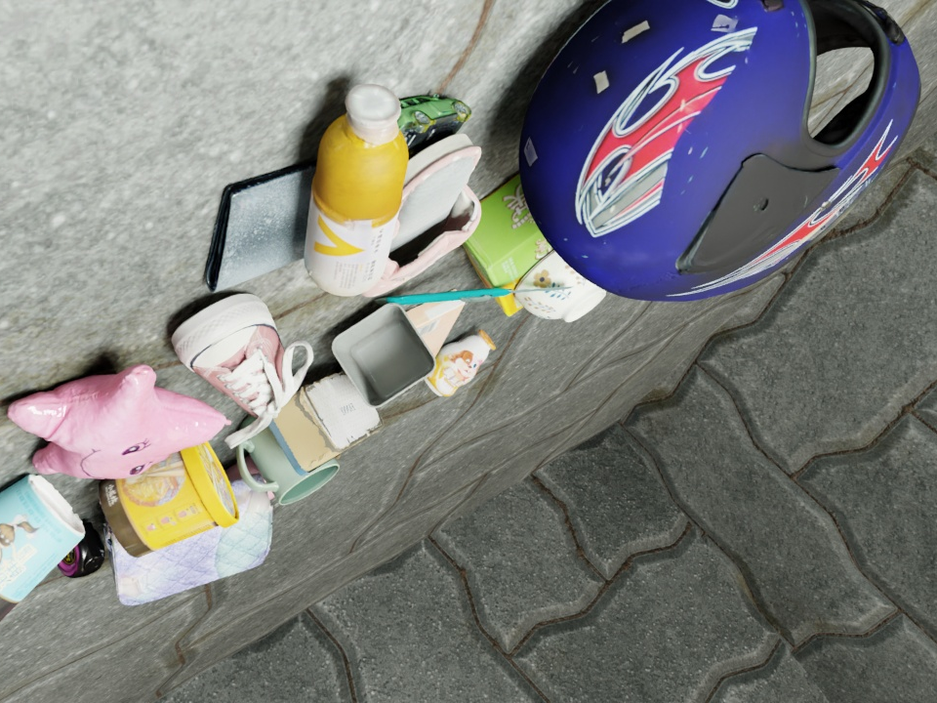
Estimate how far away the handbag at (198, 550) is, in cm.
107.2
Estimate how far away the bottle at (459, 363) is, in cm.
128.4
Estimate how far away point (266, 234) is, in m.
0.699
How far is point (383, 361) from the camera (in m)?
0.969
